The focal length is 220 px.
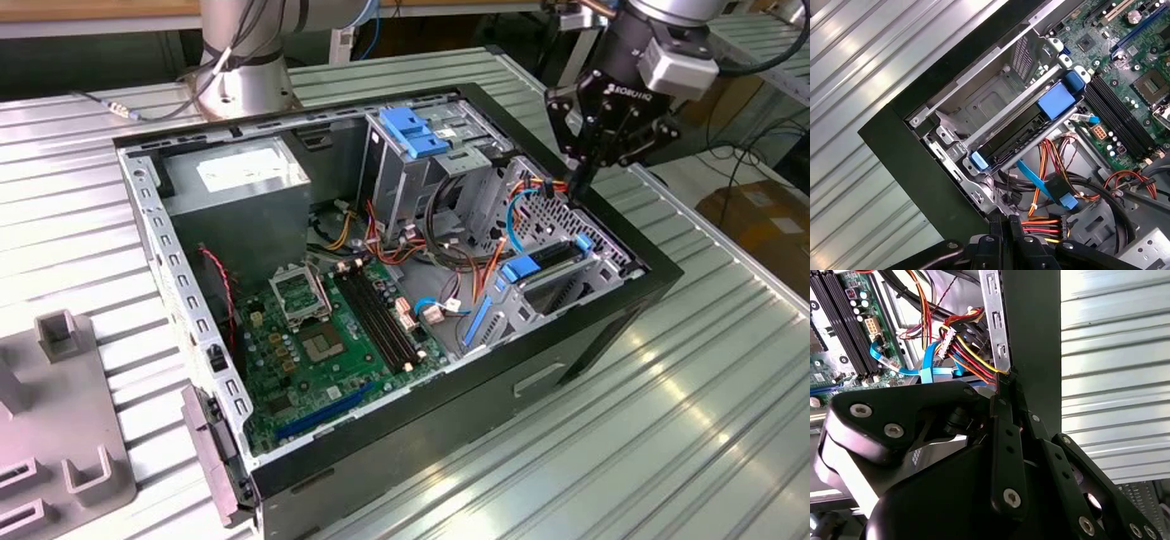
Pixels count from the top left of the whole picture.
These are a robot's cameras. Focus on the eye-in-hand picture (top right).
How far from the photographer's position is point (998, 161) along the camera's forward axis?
19.7 cm

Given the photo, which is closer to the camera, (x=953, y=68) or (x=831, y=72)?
(x=953, y=68)

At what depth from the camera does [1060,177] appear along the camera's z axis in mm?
145

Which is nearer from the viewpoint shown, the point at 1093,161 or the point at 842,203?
the point at 1093,161

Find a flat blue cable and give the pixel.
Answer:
[1038,180]

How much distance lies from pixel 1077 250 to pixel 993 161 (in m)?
0.108

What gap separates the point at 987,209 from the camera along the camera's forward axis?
181mm

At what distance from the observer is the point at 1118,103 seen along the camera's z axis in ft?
1.049

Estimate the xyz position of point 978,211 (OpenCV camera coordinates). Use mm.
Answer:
(-10, 59, 178)

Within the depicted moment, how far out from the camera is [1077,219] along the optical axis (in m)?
0.286

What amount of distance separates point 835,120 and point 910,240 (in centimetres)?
23.3

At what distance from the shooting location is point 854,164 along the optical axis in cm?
36.2

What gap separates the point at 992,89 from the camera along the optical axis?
0.346 meters

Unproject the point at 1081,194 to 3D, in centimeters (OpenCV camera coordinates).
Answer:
(11.9, 7.3, 28.6)

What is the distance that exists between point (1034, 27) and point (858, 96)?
309 mm

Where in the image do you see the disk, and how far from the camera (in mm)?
(1021,126), 195 mm

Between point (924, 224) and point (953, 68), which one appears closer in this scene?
point (953, 68)

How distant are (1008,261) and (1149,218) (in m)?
0.216

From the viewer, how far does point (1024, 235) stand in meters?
0.112
